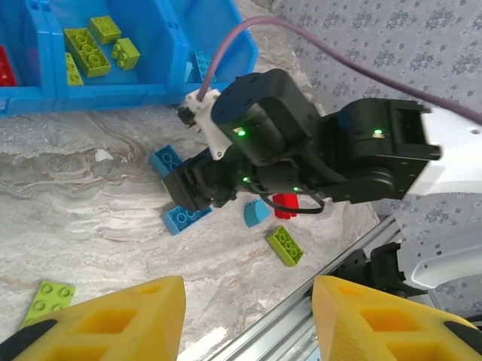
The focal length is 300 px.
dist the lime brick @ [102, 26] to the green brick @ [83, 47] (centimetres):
6
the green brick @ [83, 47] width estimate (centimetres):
4
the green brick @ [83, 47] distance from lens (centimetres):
39
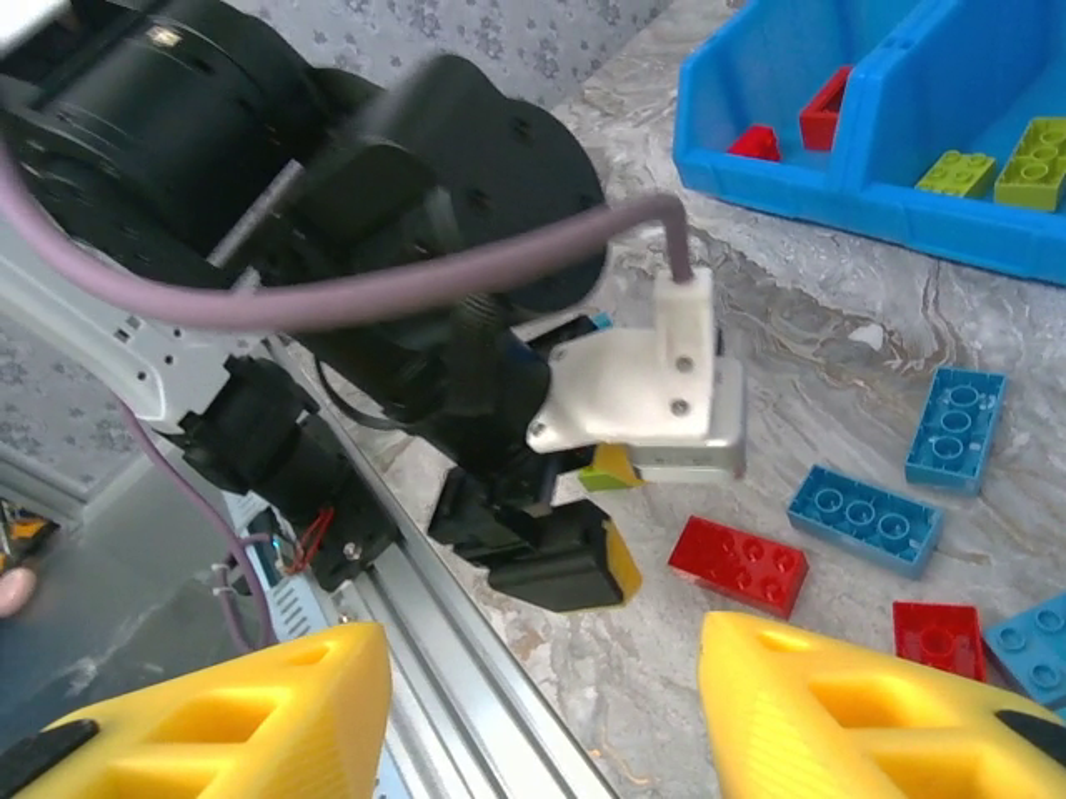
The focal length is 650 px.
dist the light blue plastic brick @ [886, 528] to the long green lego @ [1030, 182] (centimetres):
24
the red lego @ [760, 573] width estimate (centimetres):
3
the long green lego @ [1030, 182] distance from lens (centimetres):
39
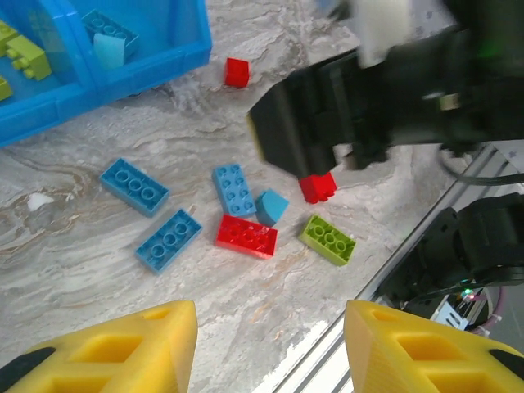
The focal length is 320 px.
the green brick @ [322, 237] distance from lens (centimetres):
38
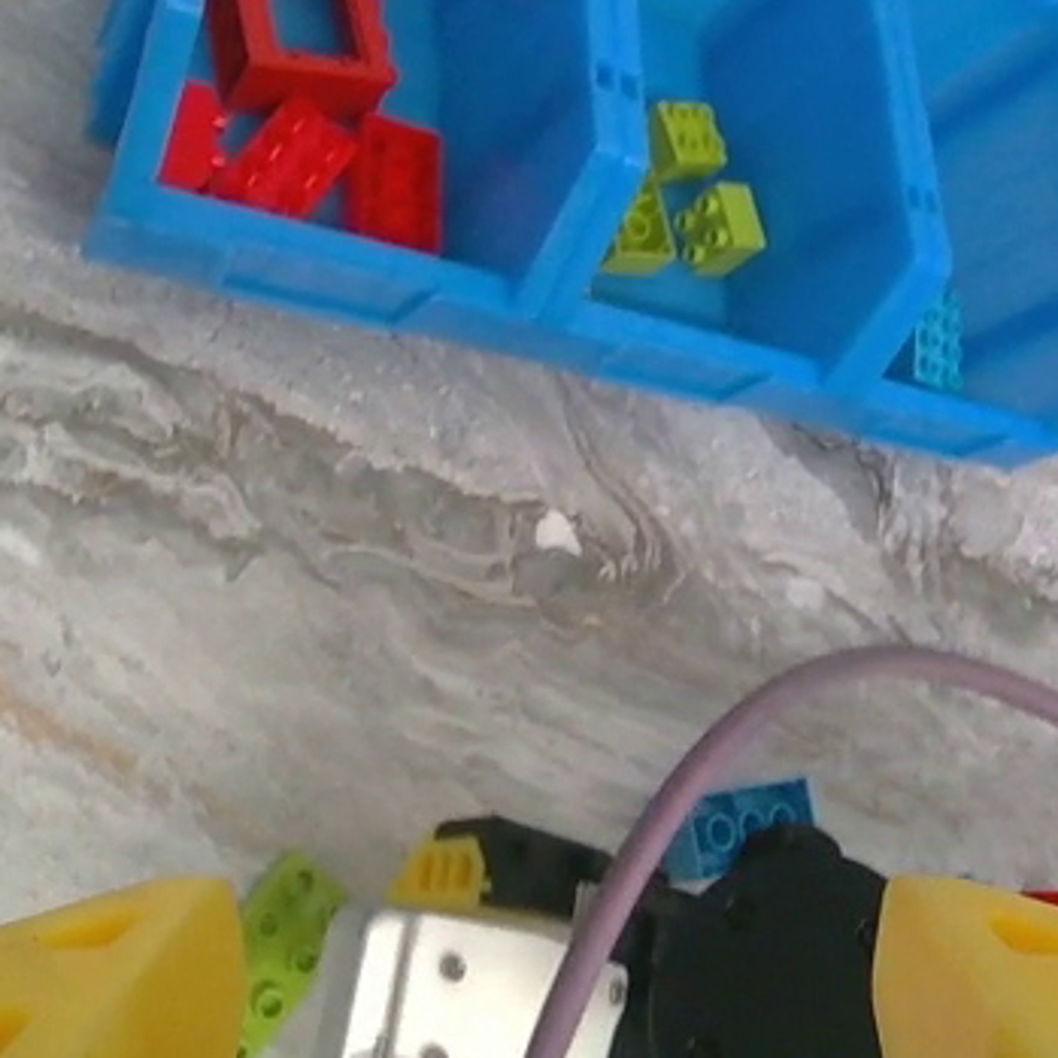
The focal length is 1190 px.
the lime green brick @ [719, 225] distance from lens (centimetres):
53
